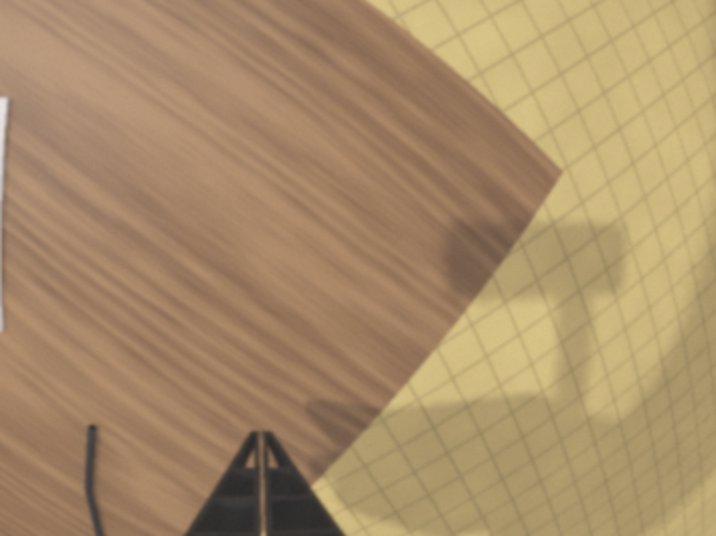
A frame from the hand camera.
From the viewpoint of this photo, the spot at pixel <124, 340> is 163 millimeters away.
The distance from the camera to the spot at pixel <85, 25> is 136 millimeters.
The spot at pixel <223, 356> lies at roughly 171 millimeters from the camera.
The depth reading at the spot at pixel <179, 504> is 183 millimeters.
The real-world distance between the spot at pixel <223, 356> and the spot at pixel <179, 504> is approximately 70 millimeters.
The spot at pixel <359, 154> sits 164 millimeters from the camera.
